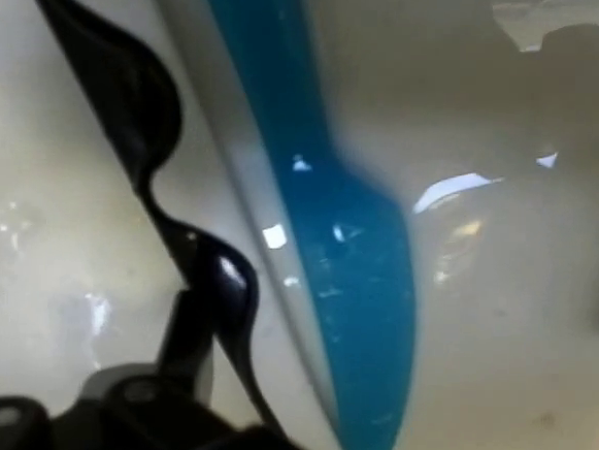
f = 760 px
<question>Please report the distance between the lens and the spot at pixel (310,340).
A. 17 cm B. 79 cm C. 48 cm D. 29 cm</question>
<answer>A</answer>
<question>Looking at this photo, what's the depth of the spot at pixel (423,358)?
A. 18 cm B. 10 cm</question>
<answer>A</answer>
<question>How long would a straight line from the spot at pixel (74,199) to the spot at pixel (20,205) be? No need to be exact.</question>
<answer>1 cm</answer>
